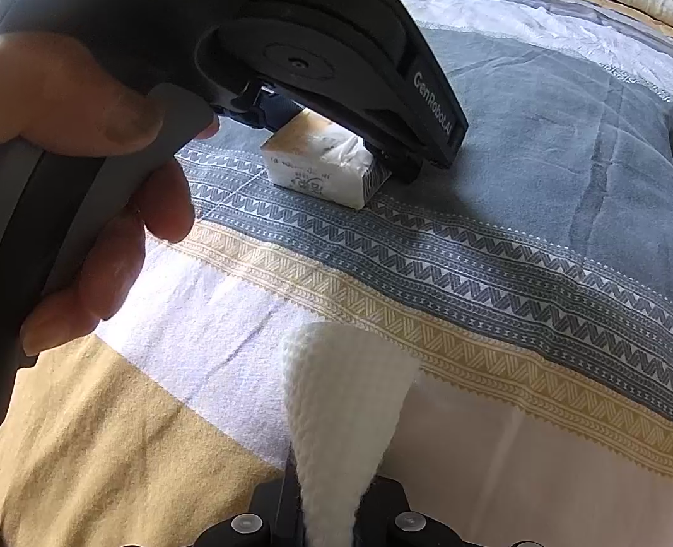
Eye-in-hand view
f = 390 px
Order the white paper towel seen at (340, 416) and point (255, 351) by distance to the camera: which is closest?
the white paper towel seen at (340, 416)
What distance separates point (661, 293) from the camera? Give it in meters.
0.126 m
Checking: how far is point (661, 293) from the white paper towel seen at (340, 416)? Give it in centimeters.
14.2 cm
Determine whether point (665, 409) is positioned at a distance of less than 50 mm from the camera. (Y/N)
N
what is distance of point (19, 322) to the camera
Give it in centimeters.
6.8 cm
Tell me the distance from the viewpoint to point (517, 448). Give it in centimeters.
10.5 cm
